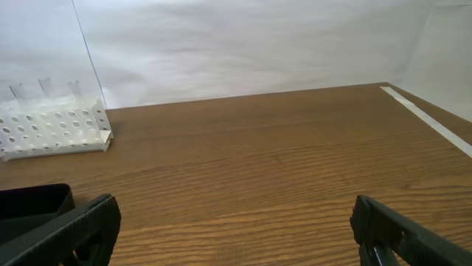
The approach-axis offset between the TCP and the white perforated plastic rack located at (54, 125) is 0.264 meters.
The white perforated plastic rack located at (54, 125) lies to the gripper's left.
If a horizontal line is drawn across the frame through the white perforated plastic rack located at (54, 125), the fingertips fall below it.
